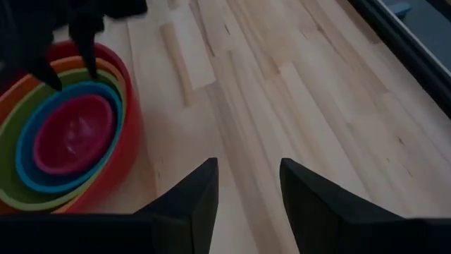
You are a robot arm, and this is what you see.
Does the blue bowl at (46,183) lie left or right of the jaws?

left

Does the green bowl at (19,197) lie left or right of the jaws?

left

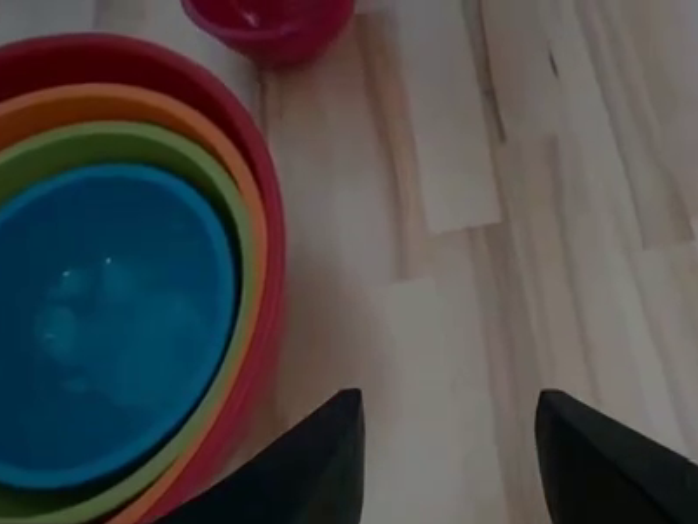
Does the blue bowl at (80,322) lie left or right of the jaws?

left

